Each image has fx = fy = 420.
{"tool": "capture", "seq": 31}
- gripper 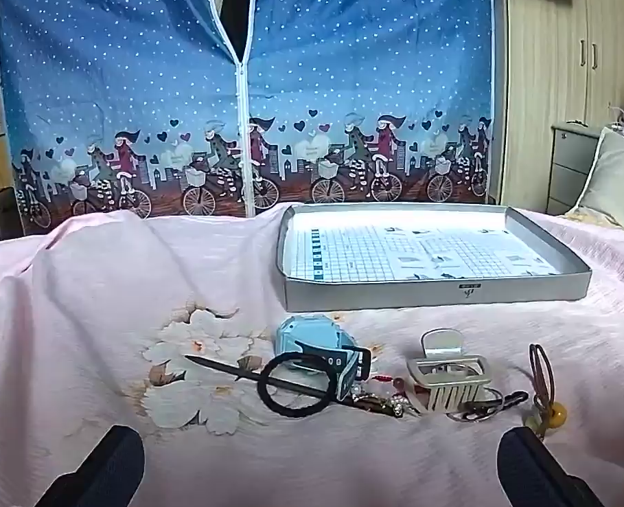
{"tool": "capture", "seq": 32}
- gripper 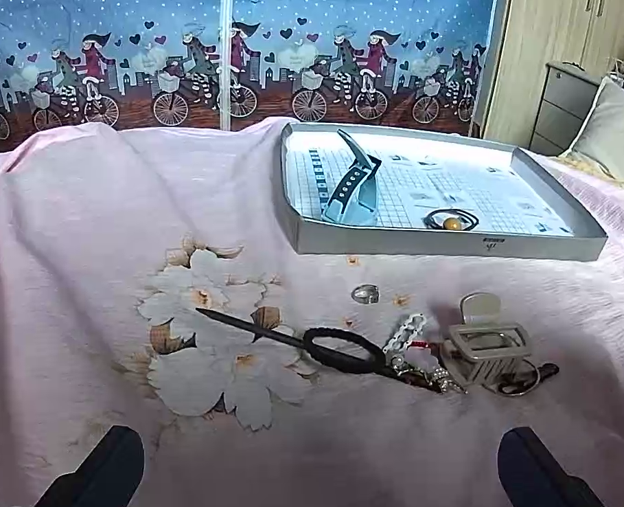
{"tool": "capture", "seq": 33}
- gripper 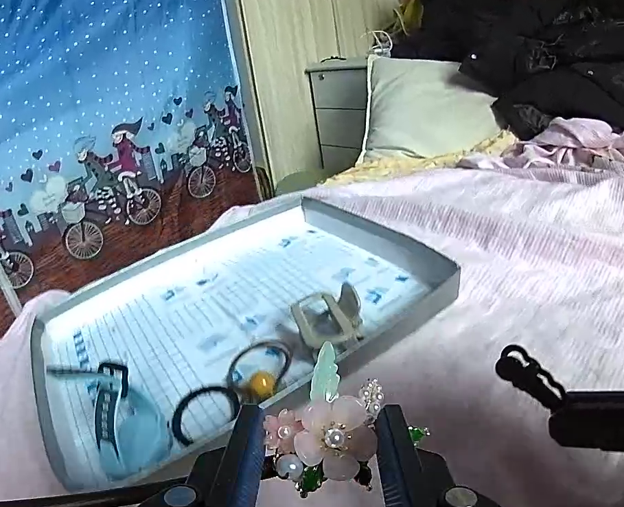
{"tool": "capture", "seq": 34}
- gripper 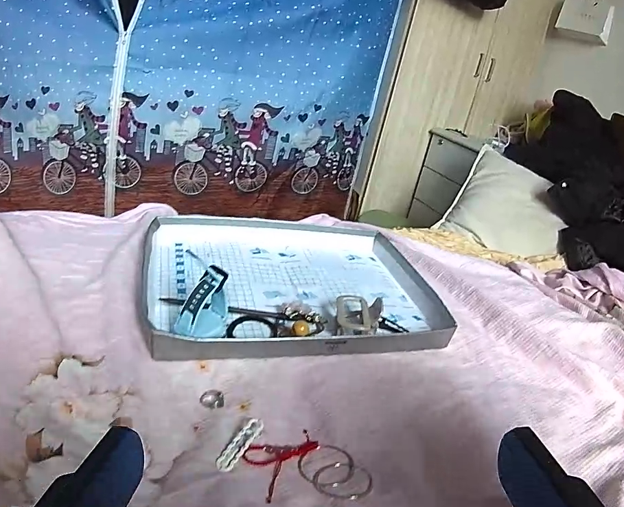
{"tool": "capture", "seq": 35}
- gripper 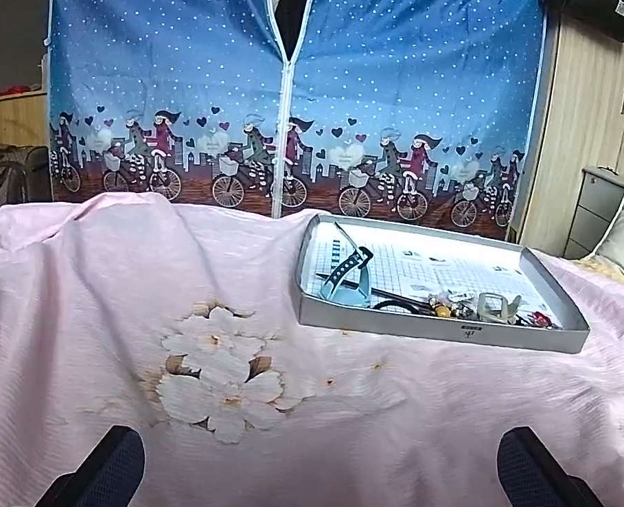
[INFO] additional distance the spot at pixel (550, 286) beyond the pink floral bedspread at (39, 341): 25 centimetres
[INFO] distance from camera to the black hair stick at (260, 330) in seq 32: 28 centimetres
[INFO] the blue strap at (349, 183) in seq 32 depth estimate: 37 centimetres
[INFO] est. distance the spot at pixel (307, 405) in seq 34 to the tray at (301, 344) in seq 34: 7 centimetres
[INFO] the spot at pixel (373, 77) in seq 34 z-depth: 127 centimetres
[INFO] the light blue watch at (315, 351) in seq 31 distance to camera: 31 centimetres
